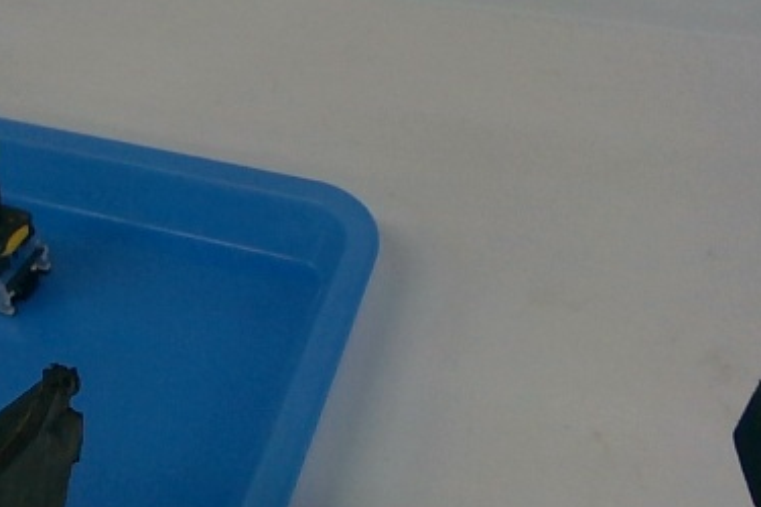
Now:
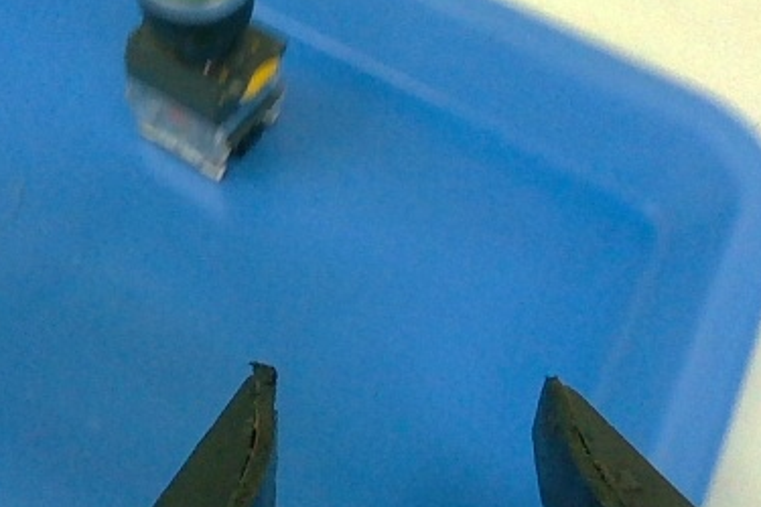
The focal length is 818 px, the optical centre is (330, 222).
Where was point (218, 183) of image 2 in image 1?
[12, 316]
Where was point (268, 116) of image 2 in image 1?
[39, 265]
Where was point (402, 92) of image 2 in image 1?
[140, 230]
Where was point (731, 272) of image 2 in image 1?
[339, 285]
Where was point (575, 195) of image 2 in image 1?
[264, 269]
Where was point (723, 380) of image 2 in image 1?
[332, 350]
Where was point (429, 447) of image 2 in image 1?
[167, 449]
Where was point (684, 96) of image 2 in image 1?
[310, 186]
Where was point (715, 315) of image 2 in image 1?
[328, 313]
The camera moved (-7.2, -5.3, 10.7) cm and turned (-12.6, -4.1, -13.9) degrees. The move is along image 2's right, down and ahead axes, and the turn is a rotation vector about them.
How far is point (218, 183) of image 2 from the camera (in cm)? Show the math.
Same point in image 1: (12, 316)
Lens distortion: small
Without the rotation = (12, 316) rotated by (12.6, 4.1, 13.9) degrees = (84, 66)
Parallax in x = 84 - 218 = -134 px
Pixels from centre = 84 - 330 = -246 px
Depth = (focal length * move right - pixels from centre * move ahead) / parallax = (818 * (-7.2) - (-246) * 10.7) / (-134) = (-5889.6 - (-2632.2)) / (-134) = -3257.4 / (-134) = 24.3 cm
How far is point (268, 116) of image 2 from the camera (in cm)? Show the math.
Same point in image 1: (39, 265)
Lens distortion: small
Without the rotation = (39, 265) rotated by (12.6, 4.1, 13.9) degrees = (118, 22)
Parallax in x = 118 - 268 = -150 px
Pixels from centre = 118 - 330 = -212 px
Depth = (focal length * move right - pixels from centre * move ahead) / parallax = (818 * (-7.2) - (-212) * 10.7) / (-150) = (-5889.6 - (-2268.4)) / (-150) = -3621.2 / (-150) = 24.1 cm
